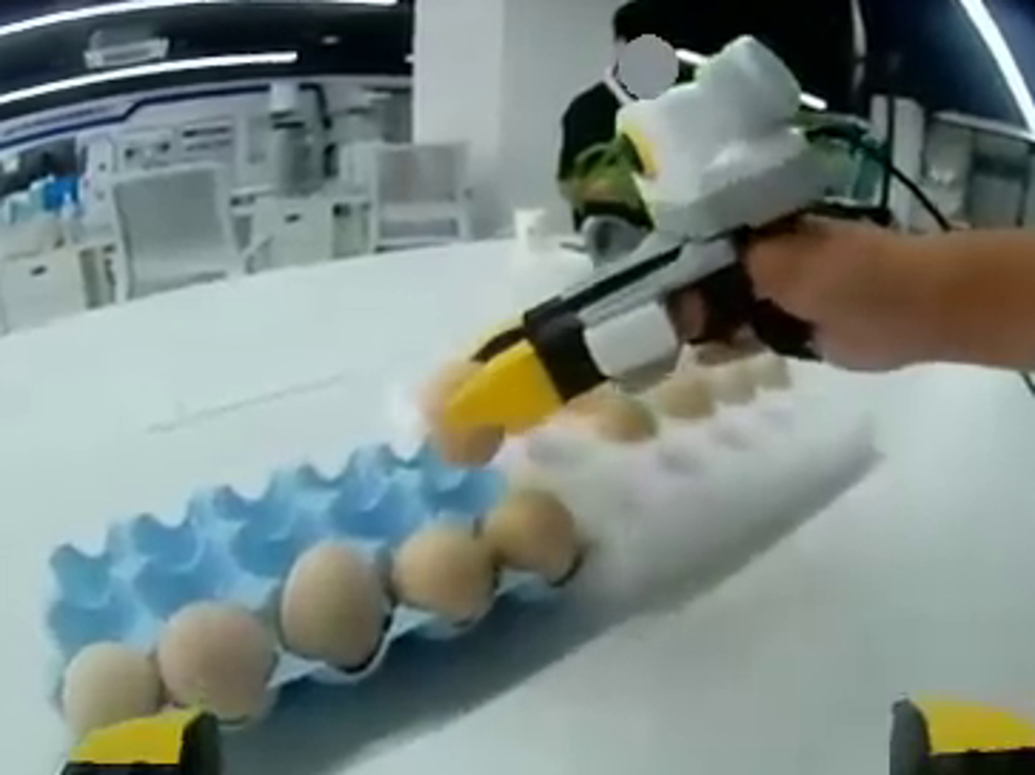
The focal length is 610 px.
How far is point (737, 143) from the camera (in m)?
0.21
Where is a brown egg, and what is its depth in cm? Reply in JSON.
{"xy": [528, 528], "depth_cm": 24.6}
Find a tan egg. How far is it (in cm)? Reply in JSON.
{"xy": [446, 571], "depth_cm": 22.1}
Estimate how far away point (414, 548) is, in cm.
22.7
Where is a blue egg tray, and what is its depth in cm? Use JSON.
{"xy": [229, 548], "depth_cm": 23.9}
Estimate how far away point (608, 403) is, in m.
0.37
